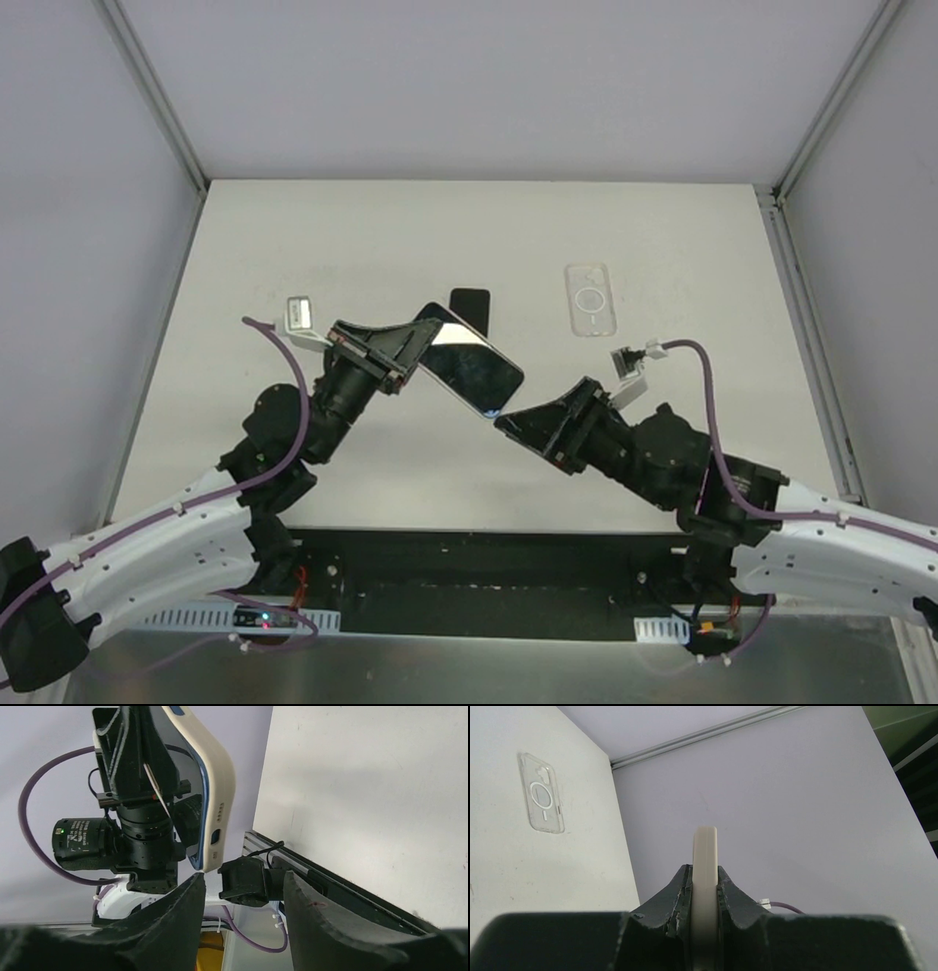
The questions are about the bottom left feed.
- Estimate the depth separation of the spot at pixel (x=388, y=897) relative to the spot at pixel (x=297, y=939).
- My estimate is 0.217m.
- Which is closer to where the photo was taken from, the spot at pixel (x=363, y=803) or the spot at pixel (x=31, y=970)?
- I'd say the spot at pixel (x=31, y=970).
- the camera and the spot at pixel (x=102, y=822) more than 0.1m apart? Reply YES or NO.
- YES.
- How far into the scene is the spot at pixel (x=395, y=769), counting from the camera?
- It's about 0.336m away.
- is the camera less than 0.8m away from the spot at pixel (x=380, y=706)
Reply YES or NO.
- YES.
